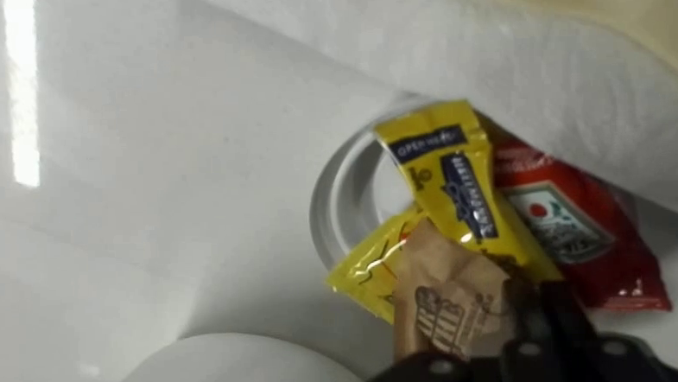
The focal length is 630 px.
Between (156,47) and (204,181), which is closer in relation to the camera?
(156,47)

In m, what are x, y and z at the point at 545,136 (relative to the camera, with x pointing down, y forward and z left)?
(-0.013, 0.151, -0.050)

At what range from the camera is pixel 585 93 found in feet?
0.478

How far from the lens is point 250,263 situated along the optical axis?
0.231m

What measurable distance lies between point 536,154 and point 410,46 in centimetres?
4.1

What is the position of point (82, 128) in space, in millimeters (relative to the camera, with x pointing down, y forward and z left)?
(-18, 206, 77)

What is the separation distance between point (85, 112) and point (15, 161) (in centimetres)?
3.9

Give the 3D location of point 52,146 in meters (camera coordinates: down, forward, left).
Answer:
(-0.013, 0.214, 0.089)

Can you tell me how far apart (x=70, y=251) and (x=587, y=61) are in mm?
196

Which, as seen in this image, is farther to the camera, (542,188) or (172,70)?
(172,70)

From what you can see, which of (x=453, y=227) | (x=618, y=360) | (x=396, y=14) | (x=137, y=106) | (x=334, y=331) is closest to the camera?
(x=618, y=360)

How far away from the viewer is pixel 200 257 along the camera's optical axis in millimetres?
234

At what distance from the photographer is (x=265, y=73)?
0.177 meters

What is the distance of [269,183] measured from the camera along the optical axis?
0.667 ft

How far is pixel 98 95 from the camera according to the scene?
196 millimetres

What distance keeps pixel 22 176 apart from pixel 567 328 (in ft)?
0.603

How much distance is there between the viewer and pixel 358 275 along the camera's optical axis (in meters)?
0.197

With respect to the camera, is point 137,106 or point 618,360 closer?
point 618,360

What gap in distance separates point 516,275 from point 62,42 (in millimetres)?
138

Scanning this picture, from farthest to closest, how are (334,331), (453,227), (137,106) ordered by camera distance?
(334,331) → (137,106) → (453,227)

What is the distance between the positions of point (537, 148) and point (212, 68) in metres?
0.090

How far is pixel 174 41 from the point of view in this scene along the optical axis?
0.178m

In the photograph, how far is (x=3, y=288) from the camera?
275mm
